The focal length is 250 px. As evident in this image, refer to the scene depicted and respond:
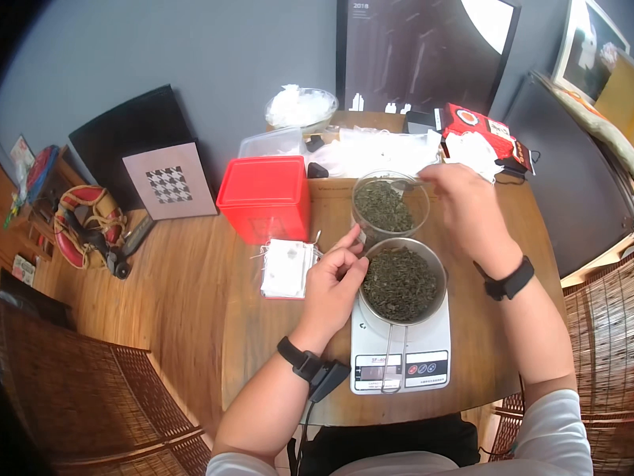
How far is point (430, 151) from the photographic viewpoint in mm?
425

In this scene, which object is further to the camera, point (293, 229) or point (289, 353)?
point (293, 229)

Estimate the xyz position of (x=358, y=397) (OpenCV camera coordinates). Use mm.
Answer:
(55, 237, 302)

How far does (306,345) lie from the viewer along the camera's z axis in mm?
287

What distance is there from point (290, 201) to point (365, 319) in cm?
19.7

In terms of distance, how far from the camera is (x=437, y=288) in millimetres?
301

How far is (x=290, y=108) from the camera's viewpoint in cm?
44.6

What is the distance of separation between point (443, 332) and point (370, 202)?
23.6cm

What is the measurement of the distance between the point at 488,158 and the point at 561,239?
0.761 m

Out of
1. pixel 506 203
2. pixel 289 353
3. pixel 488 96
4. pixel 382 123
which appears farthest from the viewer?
pixel 488 96

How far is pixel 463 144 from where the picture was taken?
413 millimetres

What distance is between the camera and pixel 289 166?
0.350 m

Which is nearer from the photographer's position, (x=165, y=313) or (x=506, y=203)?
(x=506, y=203)

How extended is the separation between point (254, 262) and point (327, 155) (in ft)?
0.780

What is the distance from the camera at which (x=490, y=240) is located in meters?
0.211

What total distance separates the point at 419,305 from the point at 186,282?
1.165m

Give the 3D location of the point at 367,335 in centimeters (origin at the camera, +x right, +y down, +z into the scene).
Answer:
(7.1, 14.1, 33.0)

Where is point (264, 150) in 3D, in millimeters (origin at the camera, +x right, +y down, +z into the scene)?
(-108, -174, 464)

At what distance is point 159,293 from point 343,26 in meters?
1.423

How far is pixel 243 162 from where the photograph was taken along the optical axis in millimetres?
352

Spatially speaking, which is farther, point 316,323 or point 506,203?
point 506,203

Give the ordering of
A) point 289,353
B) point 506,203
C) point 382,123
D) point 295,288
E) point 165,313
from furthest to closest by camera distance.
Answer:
point 165,313 → point 382,123 → point 506,203 → point 295,288 → point 289,353

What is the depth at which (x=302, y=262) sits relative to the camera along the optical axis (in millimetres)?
373
